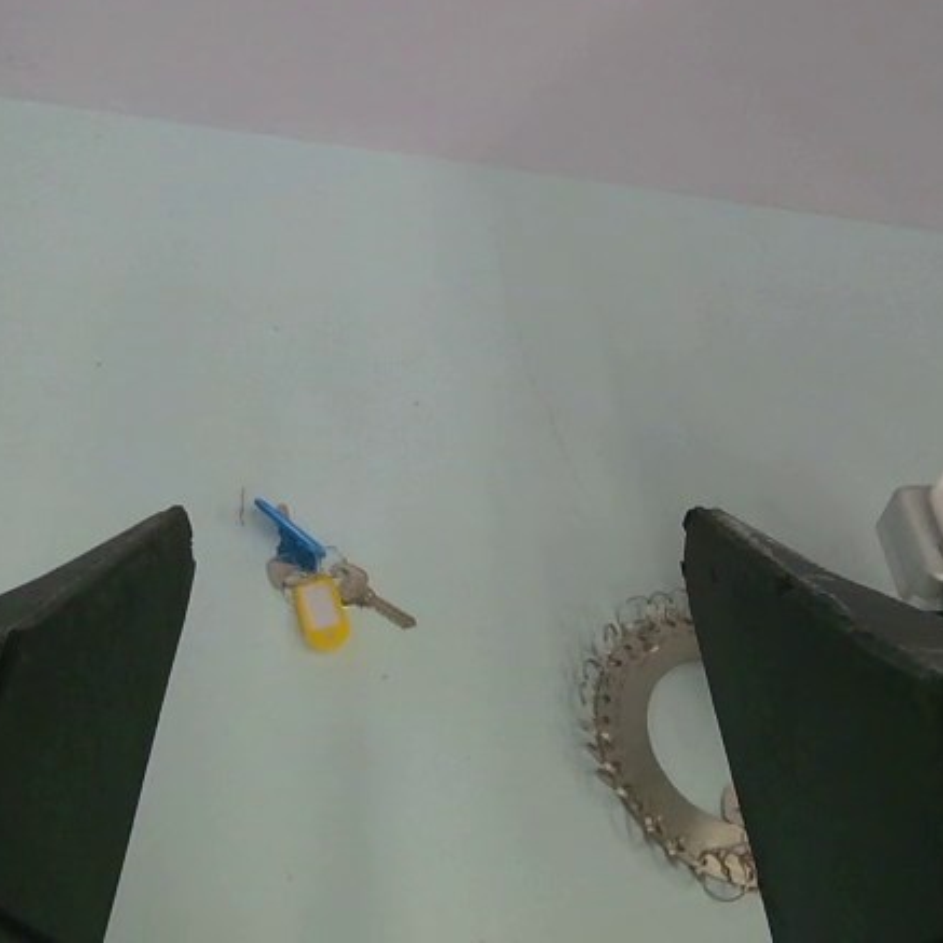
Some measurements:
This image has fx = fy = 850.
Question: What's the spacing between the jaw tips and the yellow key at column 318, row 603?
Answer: 30.4 cm

